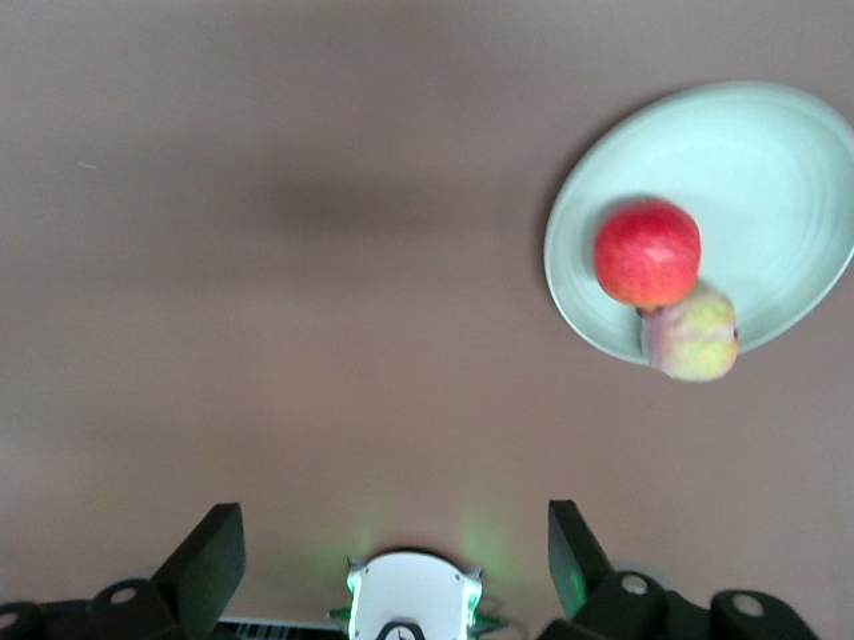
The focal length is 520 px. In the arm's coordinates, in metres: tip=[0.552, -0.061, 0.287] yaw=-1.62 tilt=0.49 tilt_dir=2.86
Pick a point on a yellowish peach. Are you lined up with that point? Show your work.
Yellowish peach: at (694, 338)
Spot straight below the gripper: (456, 189)
Offset right in the picture ≈ 0.184 m
Offset up in the picture ≈ -0.085 m
Picture right, in the arm's axes = (cos(yaw), sin(yaw)) = (cos(-1.62), sin(-1.62)) = (-0.049, -0.999)
Picture up, in the arm's axes = (-sin(yaw), cos(yaw)) = (0.999, -0.049)
Move = offset right × picture right + offset up × picture up = 0.184 × (-0.049, -0.999) + (-0.085) × (0.999, -0.049) = (-0.094, -0.180) m
New position = tip + move = (0.552, -0.061) + (-0.094, -0.180) = (0.458, -0.241) m
Length of the move = √((-0.094)² + (-0.180)²) = 0.203 m
Lined up (within 0.02 m)? 0.203 ≥ 0.02, so no
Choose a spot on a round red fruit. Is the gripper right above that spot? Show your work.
Round red fruit: at (645, 252)
Spot straight below the gripper: (456, 189)
Offset right in the picture ≈ 0.135 m
Offset up in the picture ≈ -0.020 m
Picture right, in the arm's axes = (cos(yaw), sin(yaw)) = (cos(-1.62), sin(-1.62)) = (-0.049, -0.999)
Picture up, in the arm's axes = (-sin(yaw), cos(yaw)) = (0.999, -0.049)
Move = offset right × picture right + offset up × picture up = 0.135 × (-0.049, -0.999) + (-0.020) × (0.999, -0.049) = (-0.027, -0.134) m
New position = tip + move = (0.552, -0.061) + (-0.027, -0.134) = (0.525, -0.195) m
Length of the move = √((-0.027)² + (-0.134)²) = 0.137 m
Lined up (within 0.02 m)? 0.137 ≥ 0.02, so no
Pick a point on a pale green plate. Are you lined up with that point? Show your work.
Pale green plate: at (747, 162)
Spot straight below the gripper: (456, 189)
Offset right in the picture ≈ 0.210 m
Offset up in the picture ≈ 0.028 m
Picture right, in the arm's axes = (cos(yaw), sin(yaw)) = (cos(-1.62), sin(-1.62)) = (-0.049, -0.999)
Picture up, in the arm's axes = (-sin(yaw), cos(yaw)) = (0.999, -0.049)
Move = offset right × picture right + offset up × picture up = 0.210 × (-0.049, -0.999) + 0.028 × (0.999, -0.049) = (0.018, -0.211) m
New position = tip + move = (0.552, -0.061) + (0.018, -0.211) = (0.570, -0.272) m
Length of the move = √(0.018² + (-0.211)²) = 0.212 m
Lined up (within 0.02 m)? 0.212 ≥ 0.02, so no
